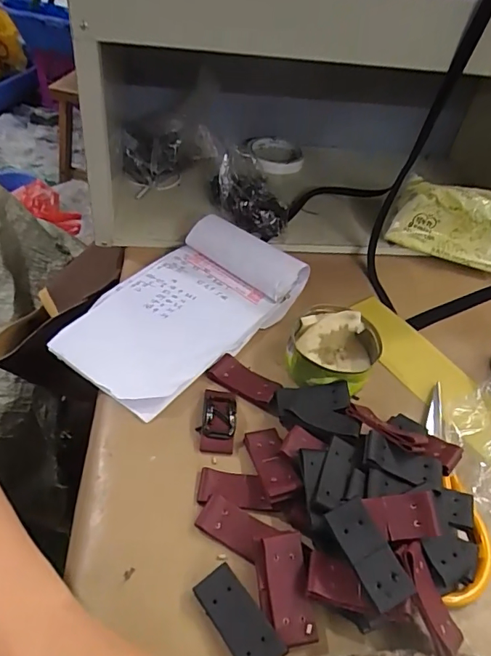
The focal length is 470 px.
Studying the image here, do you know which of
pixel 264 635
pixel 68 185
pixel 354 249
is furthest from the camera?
pixel 68 185

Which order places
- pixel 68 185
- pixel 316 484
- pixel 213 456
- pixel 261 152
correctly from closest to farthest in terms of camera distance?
1. pixel 316 484
2. pixel 213 456
3. pixel 261 152
4. pixel 68 185

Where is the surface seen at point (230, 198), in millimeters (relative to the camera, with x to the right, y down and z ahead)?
(-18, -156, 566)

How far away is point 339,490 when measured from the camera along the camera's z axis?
0.335 metres

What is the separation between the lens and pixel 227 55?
1.272 ft

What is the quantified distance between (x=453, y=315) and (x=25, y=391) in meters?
0.639

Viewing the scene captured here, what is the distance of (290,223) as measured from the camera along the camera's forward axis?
1.946 feet

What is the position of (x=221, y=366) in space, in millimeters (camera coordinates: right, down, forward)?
(-21, 35, 428)

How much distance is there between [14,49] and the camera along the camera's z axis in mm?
1543

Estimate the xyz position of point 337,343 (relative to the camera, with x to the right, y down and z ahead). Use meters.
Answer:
(0.089, 0.015, 0.456)

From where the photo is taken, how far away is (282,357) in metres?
0.453

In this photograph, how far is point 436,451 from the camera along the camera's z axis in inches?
14.59

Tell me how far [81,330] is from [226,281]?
0.154 meters

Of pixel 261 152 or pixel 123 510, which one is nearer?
pixel 123 510

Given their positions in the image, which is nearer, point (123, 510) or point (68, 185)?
point (123, 510)

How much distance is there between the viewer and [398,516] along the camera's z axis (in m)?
0.311

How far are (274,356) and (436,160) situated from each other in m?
0.542

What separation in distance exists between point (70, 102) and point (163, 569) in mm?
1281

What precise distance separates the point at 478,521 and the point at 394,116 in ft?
1.918

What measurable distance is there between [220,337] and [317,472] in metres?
0.160

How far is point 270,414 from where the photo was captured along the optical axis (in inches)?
16.13

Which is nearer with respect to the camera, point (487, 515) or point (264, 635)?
point (264, 635)

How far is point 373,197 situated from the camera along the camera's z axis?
611mm
